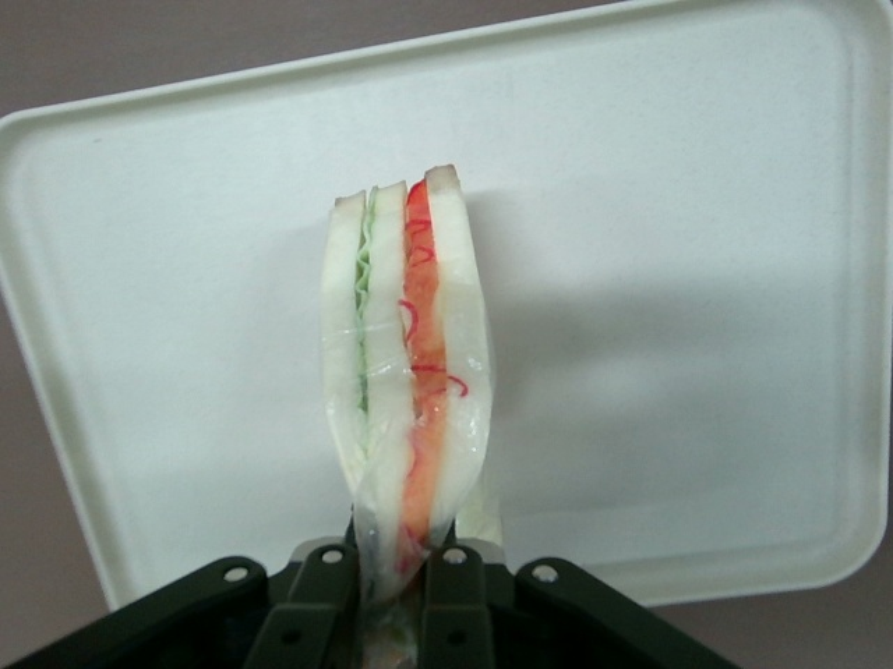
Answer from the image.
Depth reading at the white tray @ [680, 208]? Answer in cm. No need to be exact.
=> Approximately 23 cm
